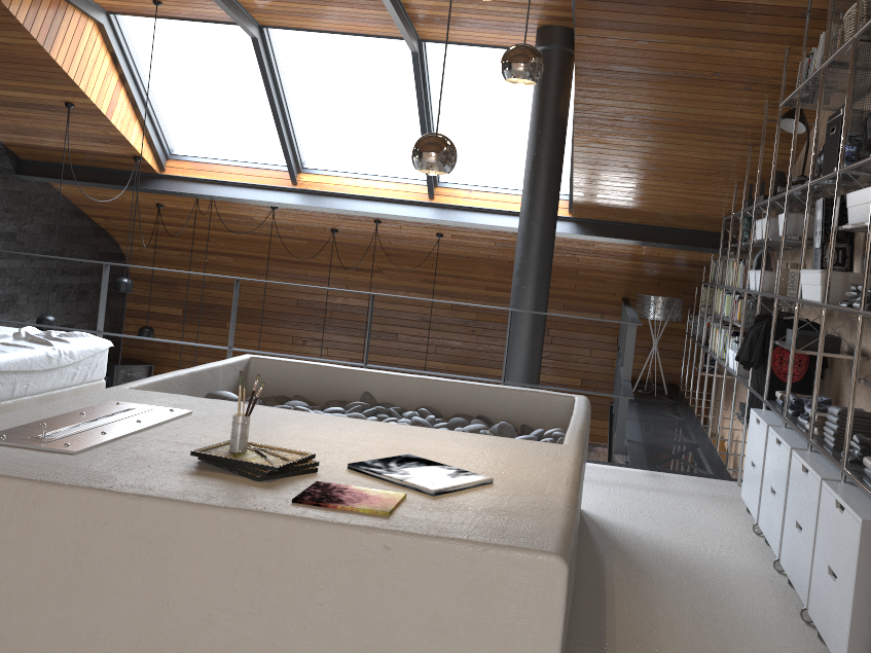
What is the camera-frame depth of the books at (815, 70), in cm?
510.6
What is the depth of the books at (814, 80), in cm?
519.8
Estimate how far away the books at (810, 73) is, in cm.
509.2
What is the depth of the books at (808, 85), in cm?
543.1
